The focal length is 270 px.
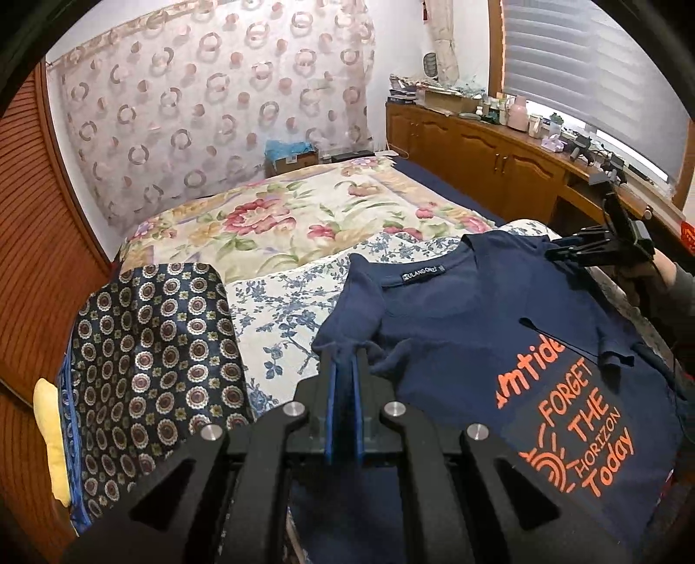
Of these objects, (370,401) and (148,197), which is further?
(148,197)

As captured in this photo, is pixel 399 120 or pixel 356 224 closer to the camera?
pixel 356 224

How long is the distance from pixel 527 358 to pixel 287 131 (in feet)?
6.388

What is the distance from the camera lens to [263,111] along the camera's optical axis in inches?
57.78

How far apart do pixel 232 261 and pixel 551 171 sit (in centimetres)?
147.0

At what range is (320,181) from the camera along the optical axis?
1.153m

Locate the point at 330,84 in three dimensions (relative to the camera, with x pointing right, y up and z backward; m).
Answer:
(-0.099, 1.464, -1.503)

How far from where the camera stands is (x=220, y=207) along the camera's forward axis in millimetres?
1055

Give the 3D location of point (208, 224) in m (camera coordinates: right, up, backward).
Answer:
(-0.555, 0.261, -0.968)

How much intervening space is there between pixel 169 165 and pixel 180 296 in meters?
1.788

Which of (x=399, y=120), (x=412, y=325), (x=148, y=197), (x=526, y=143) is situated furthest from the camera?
(x=399, y=120)

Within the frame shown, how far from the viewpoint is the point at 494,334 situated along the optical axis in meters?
0.236

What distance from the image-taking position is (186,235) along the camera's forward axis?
36.17 inches

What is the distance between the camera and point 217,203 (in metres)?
1.082

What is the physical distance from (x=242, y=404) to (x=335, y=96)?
80.83 inches

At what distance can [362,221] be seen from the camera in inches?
35.39

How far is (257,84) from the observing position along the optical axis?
1318 mm

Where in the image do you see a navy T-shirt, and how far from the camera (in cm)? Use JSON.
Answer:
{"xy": [469, 313], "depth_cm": 25.5}
